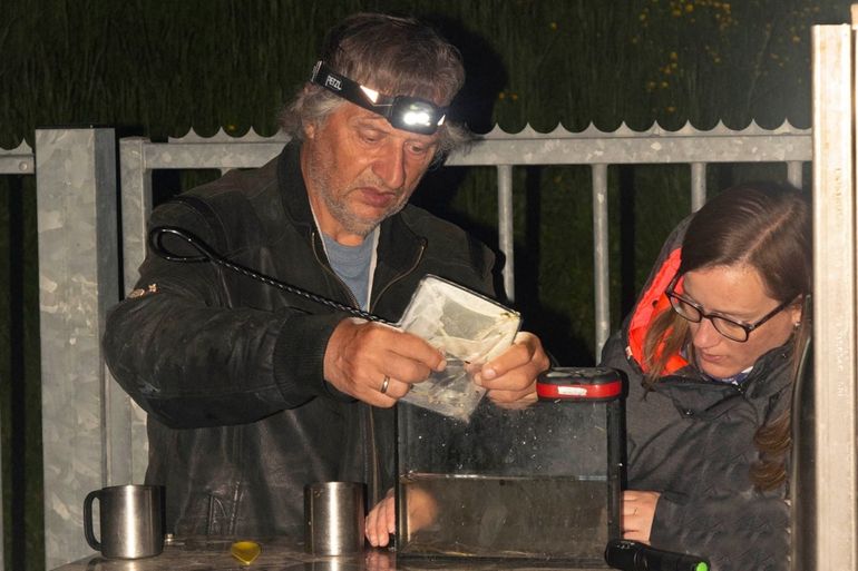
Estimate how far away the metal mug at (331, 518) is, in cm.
306.7
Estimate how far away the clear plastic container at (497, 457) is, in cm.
292.0
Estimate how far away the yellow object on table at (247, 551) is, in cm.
302.0
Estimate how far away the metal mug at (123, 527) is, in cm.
308.8
